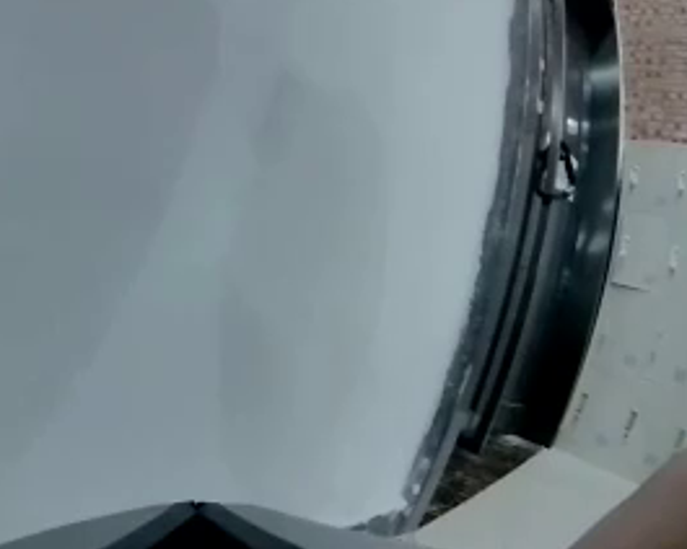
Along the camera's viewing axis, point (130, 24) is 7.6 inches out.
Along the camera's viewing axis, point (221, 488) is 12.2 inches out.
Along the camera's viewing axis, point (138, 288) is 8.9 inches out.
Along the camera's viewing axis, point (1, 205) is 6.1 inches out.
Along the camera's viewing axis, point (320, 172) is 13.2 inches out.
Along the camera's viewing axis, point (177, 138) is 9.1 inches out.
